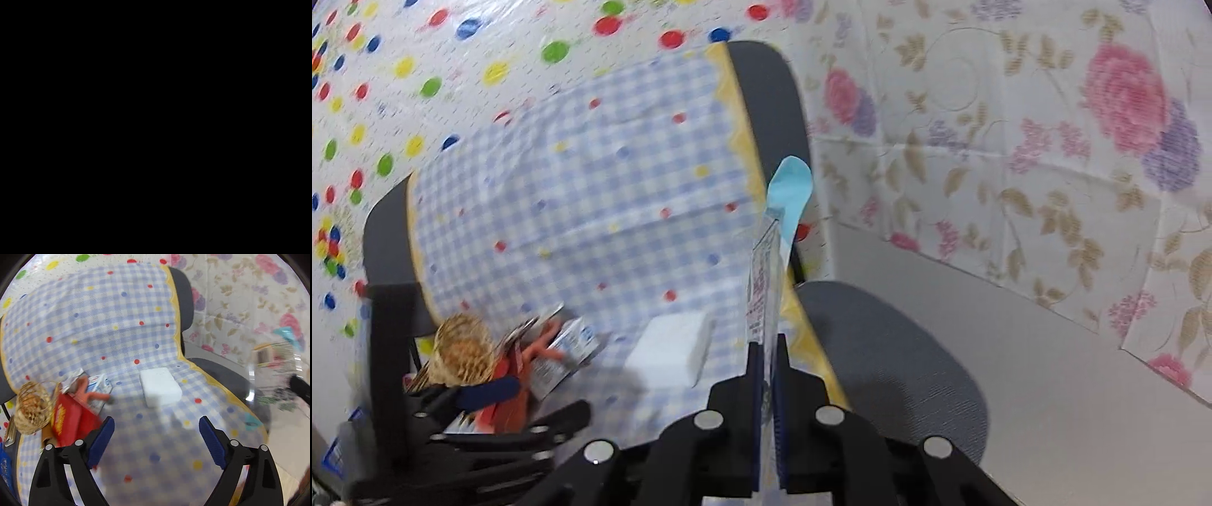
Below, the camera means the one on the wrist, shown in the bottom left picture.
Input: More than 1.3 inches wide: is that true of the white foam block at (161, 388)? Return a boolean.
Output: True
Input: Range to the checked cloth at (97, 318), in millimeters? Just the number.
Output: 233
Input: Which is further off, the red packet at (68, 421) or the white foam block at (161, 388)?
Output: white foam block
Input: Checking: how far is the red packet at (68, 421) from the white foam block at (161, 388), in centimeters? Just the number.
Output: 17
